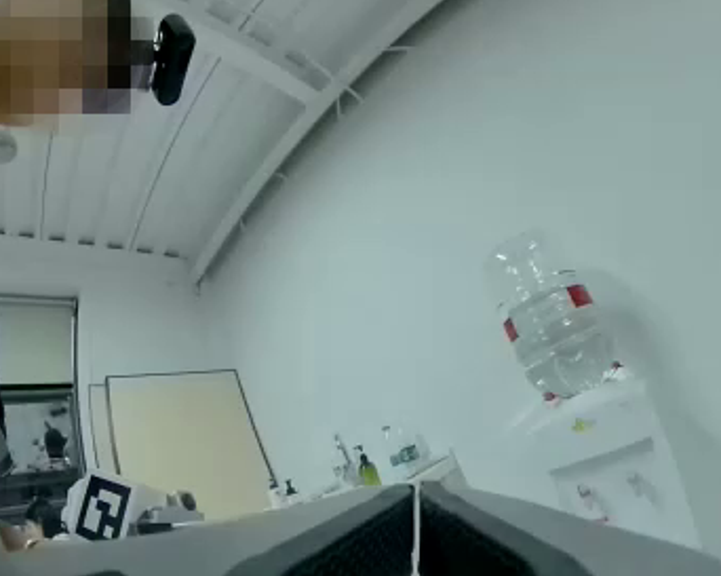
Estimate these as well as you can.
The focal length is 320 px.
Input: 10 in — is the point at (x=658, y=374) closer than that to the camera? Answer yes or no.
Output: no
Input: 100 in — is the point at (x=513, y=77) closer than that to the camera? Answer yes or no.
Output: yes
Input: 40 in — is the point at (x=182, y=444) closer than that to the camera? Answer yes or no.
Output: no
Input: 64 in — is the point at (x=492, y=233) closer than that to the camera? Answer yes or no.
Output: yes
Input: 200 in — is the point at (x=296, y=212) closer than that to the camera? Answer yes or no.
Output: yes
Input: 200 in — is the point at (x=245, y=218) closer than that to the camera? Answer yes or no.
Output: yes
